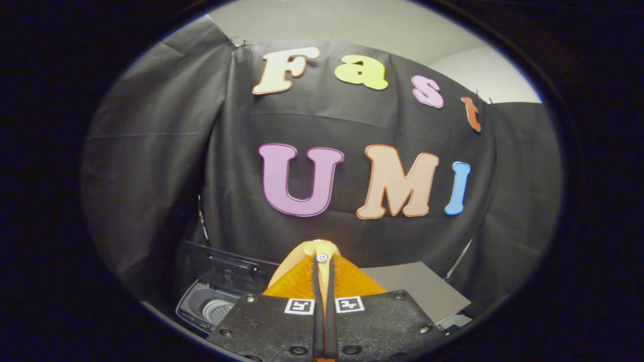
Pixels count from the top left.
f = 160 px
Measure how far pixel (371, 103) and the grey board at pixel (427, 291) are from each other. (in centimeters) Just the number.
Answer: 70.8
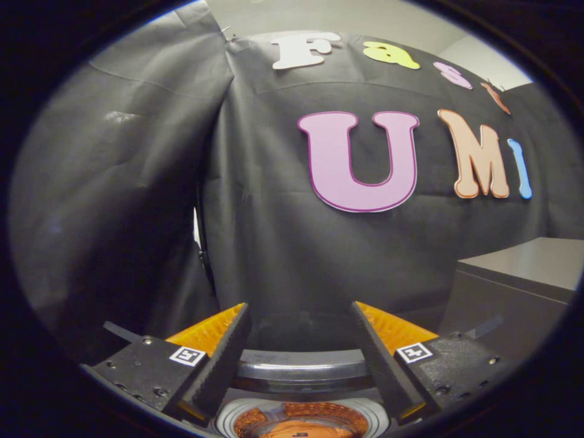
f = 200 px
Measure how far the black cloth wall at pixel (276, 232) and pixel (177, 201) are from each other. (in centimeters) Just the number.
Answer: 23.5
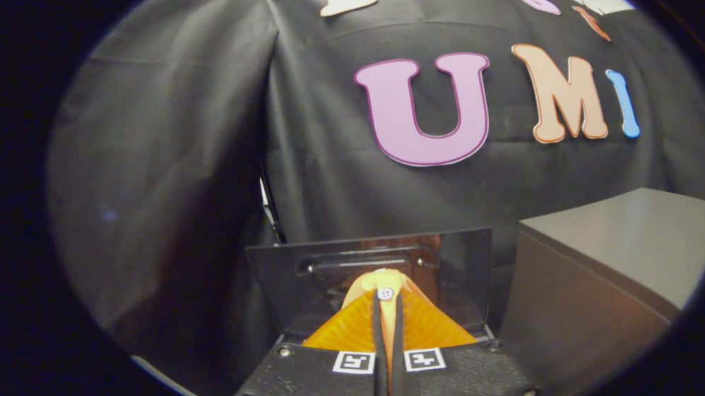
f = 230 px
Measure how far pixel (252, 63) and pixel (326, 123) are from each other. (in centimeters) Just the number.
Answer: 25.0
